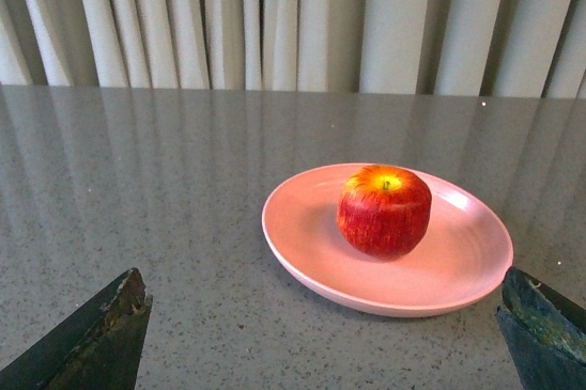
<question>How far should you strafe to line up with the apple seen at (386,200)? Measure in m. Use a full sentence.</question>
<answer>The lateral move that lines the hand up with the apple seen at (386,200) is 0.069 metres right.</answer>
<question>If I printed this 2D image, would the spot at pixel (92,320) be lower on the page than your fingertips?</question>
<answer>Yes.</answer>
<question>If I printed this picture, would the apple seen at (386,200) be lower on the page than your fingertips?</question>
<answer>No.</answer>
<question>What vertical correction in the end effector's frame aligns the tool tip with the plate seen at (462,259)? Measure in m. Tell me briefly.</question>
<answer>It's 0.148 metres down.</answer>
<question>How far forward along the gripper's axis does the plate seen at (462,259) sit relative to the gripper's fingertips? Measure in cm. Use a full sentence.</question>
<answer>Along the tool axis, the plate seen at (462,259) sits beyond the tool tip by 18.2 centimetres.</answer>
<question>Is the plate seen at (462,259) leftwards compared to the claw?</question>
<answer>No</answer>
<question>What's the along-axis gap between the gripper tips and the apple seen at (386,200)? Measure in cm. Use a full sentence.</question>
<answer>In the gripper's forward direction, the gap from the tips to the apple seen at (386,200) measures 18.0 centimetres.</answer>
